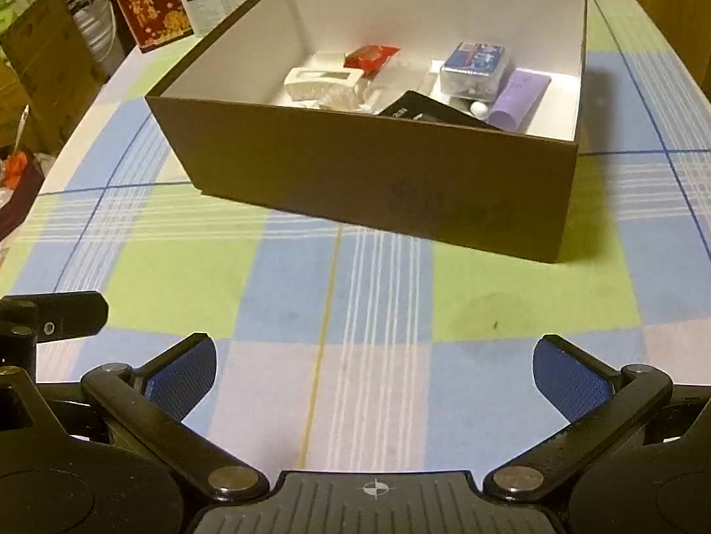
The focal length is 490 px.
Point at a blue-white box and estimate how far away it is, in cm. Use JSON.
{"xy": [474, 68], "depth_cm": 43.0}
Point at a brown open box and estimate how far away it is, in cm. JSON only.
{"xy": [351, 175], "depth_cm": 34.4}
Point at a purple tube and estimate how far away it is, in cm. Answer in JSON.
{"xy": [517, 101], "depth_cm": 41.9}
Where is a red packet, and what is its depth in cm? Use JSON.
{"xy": [372, 56], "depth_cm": 49.8}
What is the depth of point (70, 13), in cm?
120.0
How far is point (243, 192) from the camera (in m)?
0.416
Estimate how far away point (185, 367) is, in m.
0.104
